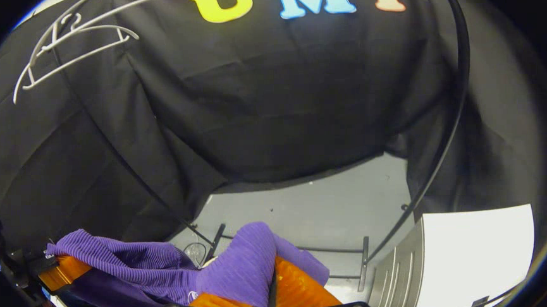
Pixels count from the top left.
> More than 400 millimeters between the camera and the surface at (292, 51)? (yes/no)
yes
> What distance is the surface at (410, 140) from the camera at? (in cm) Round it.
87 centimeters
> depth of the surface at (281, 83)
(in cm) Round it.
80 centimeters
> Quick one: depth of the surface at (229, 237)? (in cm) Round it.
83 centimeters
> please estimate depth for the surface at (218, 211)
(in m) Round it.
0.96 meters
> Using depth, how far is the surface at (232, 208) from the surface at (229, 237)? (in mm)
170 millimeters
